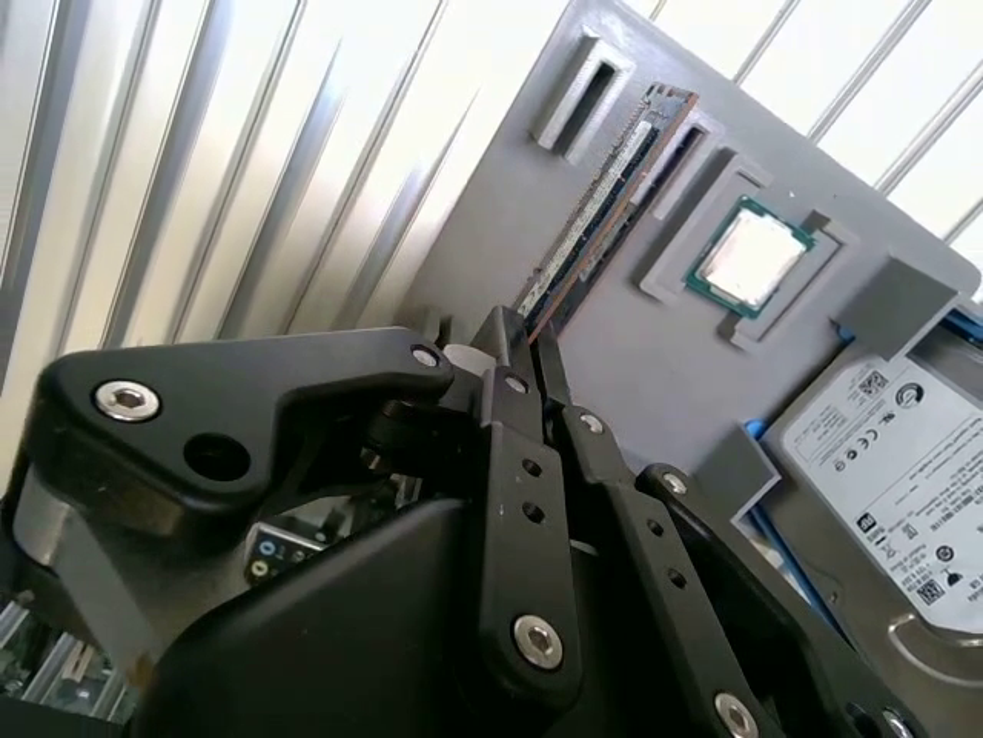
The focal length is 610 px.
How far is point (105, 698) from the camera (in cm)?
33.9
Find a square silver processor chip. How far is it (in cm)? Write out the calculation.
Position in the image: (759, 249)
Opposite edges: (724, 296), (780, 221)
Span in the image = √((780 − 724)² + (296 − 221)²) = 94 px
Actual span ≈ 3.3 cm
Depth = focal length × actual span / span in the image = 610 × 3.3 / 94 = 21.4 cm
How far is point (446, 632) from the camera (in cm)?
6.7
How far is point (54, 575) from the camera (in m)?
0.069
